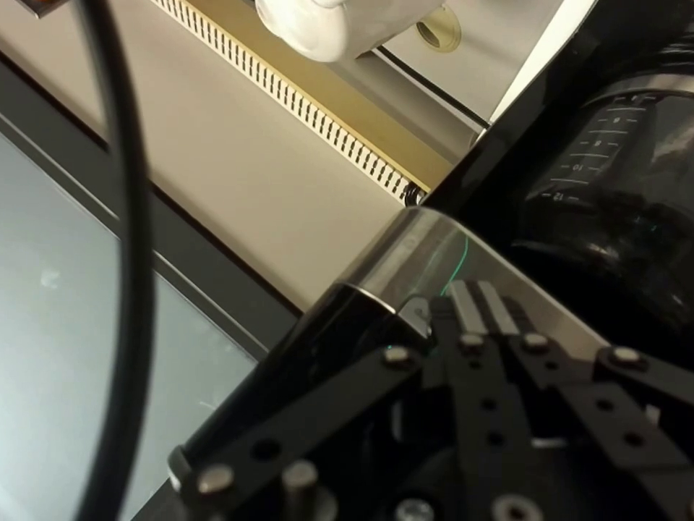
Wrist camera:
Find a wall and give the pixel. (259, 189)
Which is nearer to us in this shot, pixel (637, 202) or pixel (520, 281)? pixel (520, 281)
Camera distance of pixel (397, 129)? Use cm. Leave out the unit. 68.9
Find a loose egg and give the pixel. Not in this picture
